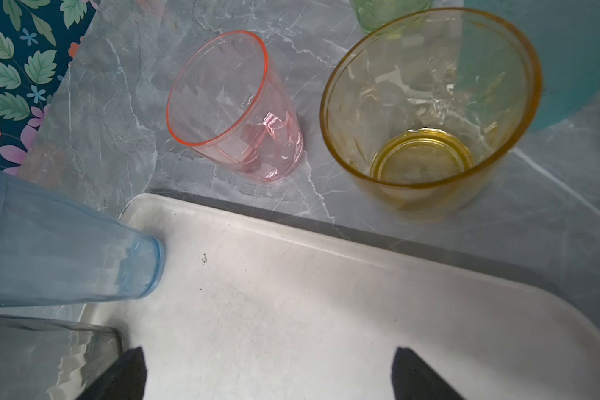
Question: Along the tool's pointing axis, how far past the tip is the pale blue tumbler near 25,248, in metres?
Answer: 0.087 metres in the pointing direction.

Question: How far is it from the fingertips to the tray near 271,326, in metres?
Answer: About 0.124 metres.

Question: How far to the side of the end effector does the pale blue tumbler near 25,248 lie, in metres?
Answer: About 0.149 metres left.

